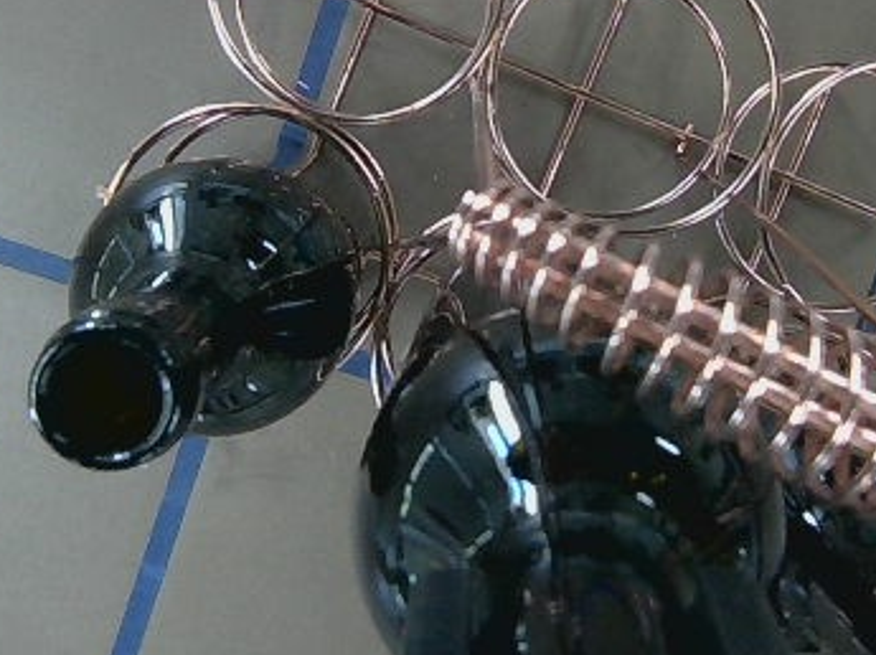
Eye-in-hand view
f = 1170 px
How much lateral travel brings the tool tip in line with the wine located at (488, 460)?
Left 1.3 cm.

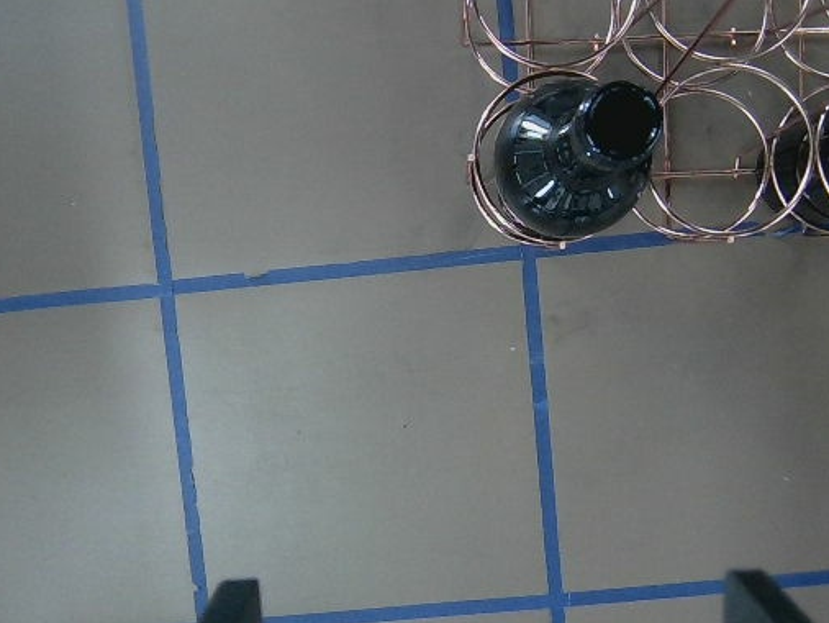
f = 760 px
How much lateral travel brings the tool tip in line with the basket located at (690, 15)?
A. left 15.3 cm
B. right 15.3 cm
B

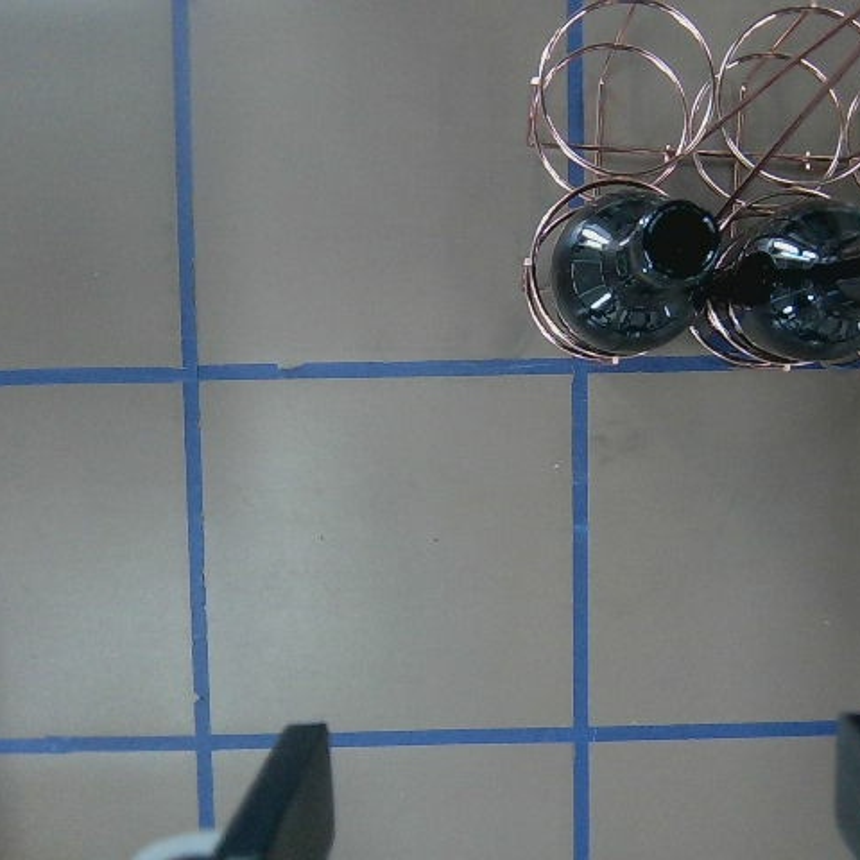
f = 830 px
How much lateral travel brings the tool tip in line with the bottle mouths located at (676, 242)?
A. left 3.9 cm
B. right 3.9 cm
B

